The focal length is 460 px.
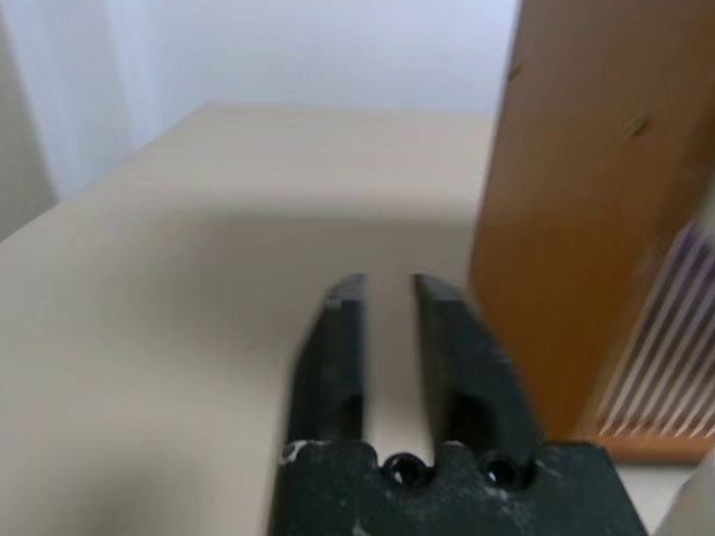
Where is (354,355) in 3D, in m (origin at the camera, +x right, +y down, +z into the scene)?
(-0.001, 0.016, 0.081)

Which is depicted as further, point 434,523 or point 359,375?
point 359,375

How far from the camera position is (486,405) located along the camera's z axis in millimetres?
73

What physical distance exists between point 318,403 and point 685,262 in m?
0.146

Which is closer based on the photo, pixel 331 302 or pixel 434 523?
pixel 434 523

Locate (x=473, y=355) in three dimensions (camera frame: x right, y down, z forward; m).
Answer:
(0.021, 0.016, 0.081)

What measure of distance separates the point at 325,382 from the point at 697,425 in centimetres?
20.1

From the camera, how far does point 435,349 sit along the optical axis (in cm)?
8.4

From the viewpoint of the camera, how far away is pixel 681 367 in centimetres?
18.1

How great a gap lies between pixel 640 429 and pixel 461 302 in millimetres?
157

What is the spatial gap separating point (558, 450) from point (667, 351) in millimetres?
146

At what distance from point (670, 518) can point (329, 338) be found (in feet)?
0.401

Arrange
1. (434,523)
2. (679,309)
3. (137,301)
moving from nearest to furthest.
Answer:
(434,523)
(679,309)
(137,301)

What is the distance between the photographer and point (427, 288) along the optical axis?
0.327ft

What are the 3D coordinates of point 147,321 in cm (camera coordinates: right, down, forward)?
(-12.4, 3.2, 26.6)

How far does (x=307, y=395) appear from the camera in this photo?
7.6 centimetres

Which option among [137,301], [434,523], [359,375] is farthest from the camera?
[137,301]

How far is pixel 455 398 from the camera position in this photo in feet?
0.247

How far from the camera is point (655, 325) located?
0.553ft

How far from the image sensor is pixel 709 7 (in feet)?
0.417

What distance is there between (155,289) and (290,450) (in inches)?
10.23

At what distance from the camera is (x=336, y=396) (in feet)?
0.243

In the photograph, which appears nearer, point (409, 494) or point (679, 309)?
point (409, 494)
